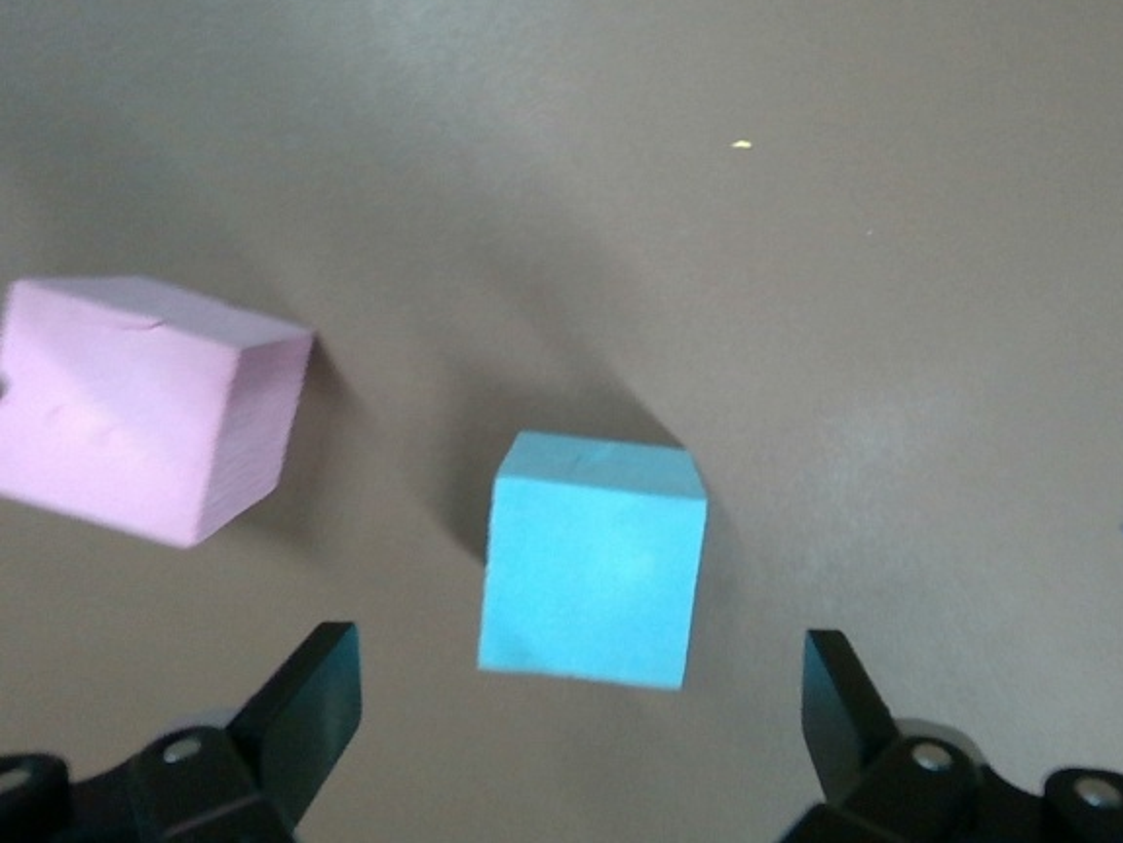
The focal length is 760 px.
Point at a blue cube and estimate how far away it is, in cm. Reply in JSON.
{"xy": [595, 520], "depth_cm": 21.5}
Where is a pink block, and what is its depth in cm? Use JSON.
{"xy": [149, 402], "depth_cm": 20.7}
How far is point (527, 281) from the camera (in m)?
0.264
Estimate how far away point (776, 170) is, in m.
0.260
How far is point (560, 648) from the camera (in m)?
0.221
